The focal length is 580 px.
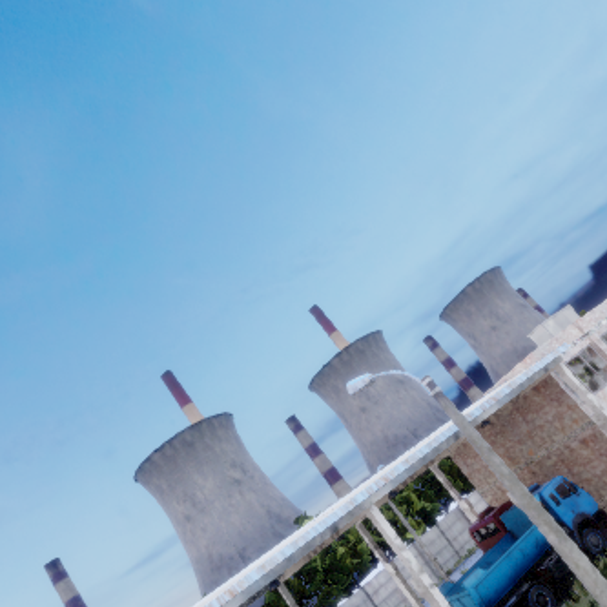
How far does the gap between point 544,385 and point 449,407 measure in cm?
1961

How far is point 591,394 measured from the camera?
2701cm

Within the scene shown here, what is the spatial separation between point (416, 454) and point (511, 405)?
1239 cm

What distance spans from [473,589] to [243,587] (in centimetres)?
1043

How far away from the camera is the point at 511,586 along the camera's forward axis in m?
23.4

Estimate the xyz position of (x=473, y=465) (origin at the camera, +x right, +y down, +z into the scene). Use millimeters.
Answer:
(10696, 10348, 35530)

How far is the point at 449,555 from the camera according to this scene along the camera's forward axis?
48.0 m

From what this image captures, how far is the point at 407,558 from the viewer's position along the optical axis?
772 inches

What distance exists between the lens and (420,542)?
46013mm

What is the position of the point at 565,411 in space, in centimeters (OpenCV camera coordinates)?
(1340, 562, 2895)

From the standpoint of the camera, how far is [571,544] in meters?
11.1

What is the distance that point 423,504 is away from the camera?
53.2m

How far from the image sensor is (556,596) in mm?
24096

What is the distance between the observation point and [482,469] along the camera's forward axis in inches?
1378

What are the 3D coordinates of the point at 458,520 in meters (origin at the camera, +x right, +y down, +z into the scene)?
(13.91, 19.57, 50.11)
